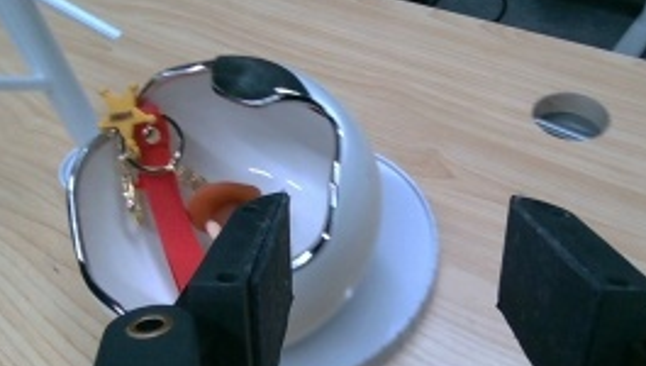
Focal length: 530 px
Is it more than 10 centimetres from the camera to the yellow charm at x=125, y=113? (yes/no)
=> Yes.
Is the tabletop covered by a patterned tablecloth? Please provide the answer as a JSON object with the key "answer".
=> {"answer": "no"}
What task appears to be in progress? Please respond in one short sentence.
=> The gripper appears to be handling a keychain at an open, rounded white container.
I'd like the distance from the camera to the spot at pixel x=566, y=32.
=> 146.3 centimetres.
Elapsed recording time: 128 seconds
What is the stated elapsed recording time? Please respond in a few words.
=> 128 seconds
Is the spot at pixel x=639, y=225 or the spot at pixel x=435, y=150 the nearer one?
=> The spot at pixel x=639, y=225.
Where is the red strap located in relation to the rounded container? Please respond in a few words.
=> Inside the rounded container
